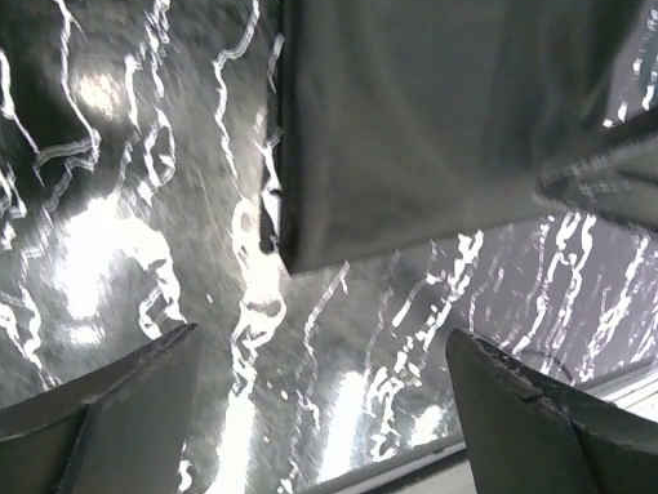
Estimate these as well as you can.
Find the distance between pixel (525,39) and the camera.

Approximately 11.2 inches.

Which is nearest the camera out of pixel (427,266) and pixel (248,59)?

Pixel (248,59).

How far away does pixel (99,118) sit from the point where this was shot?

Approximately 7.1 inches.

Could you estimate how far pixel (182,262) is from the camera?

Approximately 8.6 inches.

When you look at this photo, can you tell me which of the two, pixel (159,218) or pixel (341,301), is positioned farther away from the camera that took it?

Pixel (341,301).

